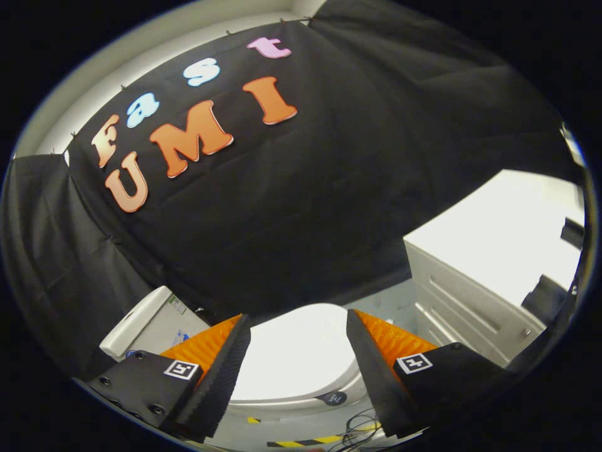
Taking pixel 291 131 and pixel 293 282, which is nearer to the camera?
pixel 291 131

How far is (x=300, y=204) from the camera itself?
0.96 metres

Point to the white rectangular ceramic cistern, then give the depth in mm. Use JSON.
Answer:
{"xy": [140, 320], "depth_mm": 358}

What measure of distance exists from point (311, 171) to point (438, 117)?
727mm

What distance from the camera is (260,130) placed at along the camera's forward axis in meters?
0.85

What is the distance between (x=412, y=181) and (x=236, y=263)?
3.469ft

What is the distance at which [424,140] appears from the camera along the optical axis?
83.0 cm

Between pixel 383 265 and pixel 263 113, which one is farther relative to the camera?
pixel 383 265

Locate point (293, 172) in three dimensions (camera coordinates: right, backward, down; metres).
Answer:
(-0.032, -0.910, -0.282)

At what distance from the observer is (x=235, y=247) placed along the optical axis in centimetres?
99.8

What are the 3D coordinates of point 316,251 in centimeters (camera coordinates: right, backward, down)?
(7.9, -104.0, 14.8)

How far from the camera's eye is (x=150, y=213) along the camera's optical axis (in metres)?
0.88

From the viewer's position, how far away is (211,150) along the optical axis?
2.728 ft

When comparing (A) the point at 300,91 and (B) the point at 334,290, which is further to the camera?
(B) the point at 334,290

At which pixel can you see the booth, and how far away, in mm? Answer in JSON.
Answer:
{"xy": [328, 207], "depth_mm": 974}

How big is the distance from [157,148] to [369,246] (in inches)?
49.74

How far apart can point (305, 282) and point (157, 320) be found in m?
0.81

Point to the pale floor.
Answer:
(241, 433)

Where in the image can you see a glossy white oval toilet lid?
(297, 358)

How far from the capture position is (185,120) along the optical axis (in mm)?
767

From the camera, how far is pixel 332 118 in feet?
2.83
